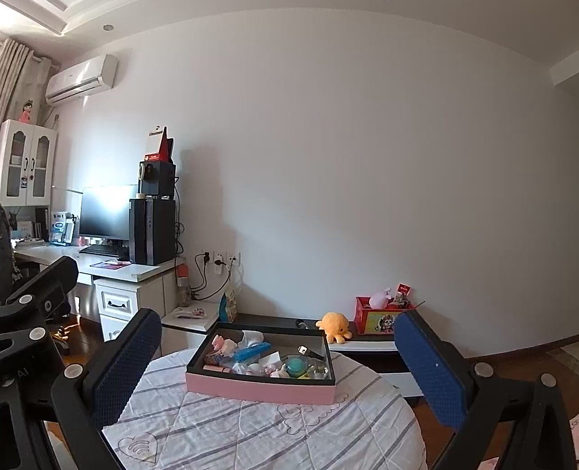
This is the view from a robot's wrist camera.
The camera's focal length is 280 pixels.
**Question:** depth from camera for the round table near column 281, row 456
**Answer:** 0.3 m.

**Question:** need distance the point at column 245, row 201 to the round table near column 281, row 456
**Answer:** 1.5 m.

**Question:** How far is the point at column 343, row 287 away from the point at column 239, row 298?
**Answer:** 0.6 m.

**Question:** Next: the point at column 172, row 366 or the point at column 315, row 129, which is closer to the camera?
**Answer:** The point at column 172, row 366.

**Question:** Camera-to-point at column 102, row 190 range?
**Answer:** 1.6 m.

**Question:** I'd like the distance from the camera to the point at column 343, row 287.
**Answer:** 1.6 m.

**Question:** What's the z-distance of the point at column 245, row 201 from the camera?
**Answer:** 1.7 m.

